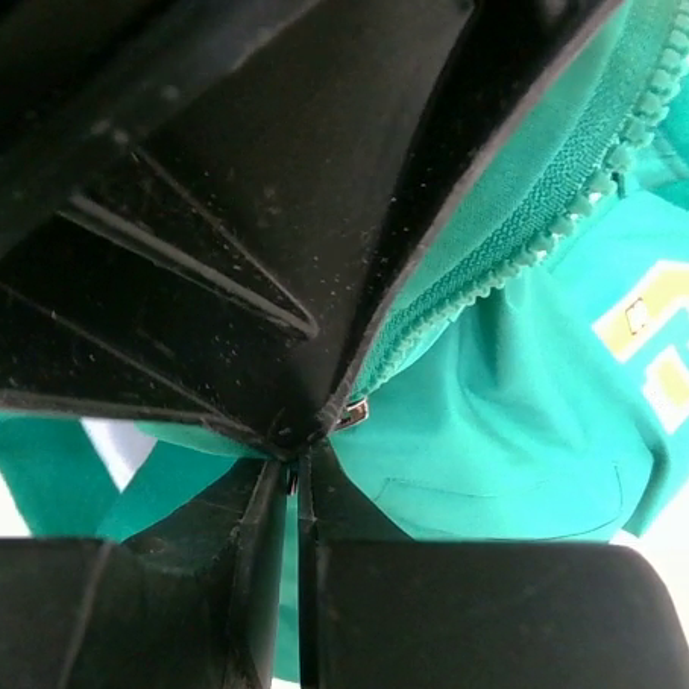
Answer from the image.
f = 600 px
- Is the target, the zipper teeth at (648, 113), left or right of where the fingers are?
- Right
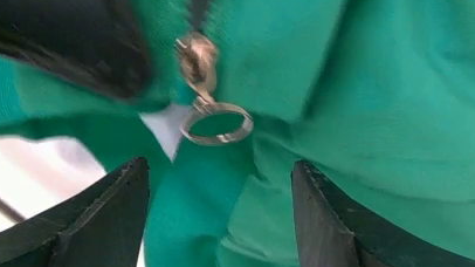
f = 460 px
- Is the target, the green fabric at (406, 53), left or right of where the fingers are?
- Right
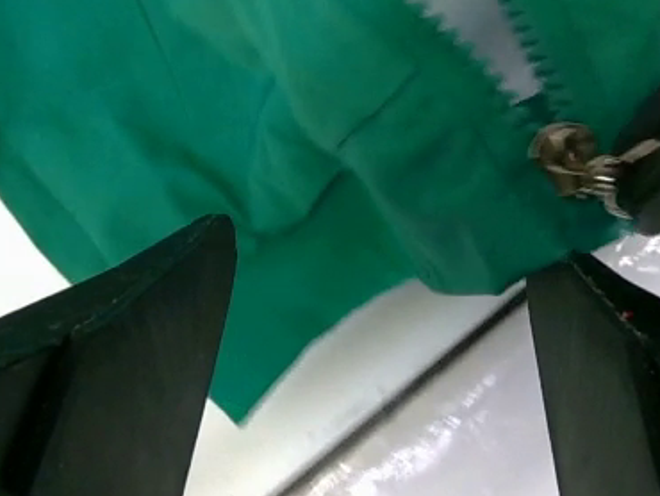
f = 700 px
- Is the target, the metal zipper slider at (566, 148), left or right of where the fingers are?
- Right
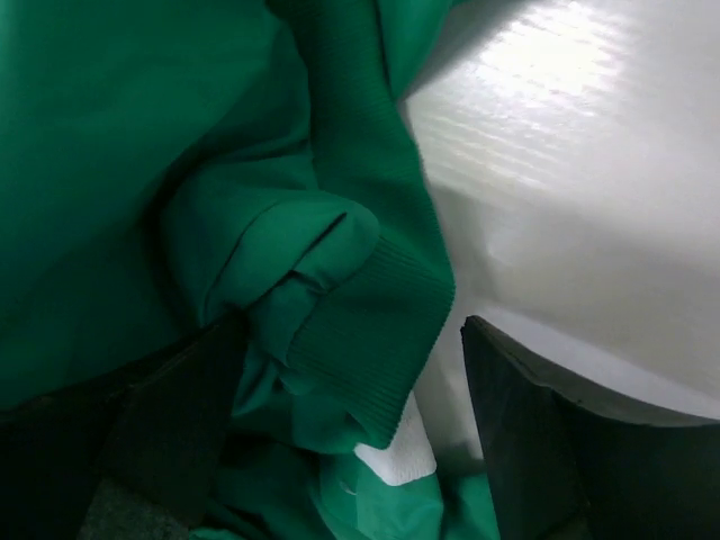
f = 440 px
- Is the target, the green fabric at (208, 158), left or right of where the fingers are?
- Left
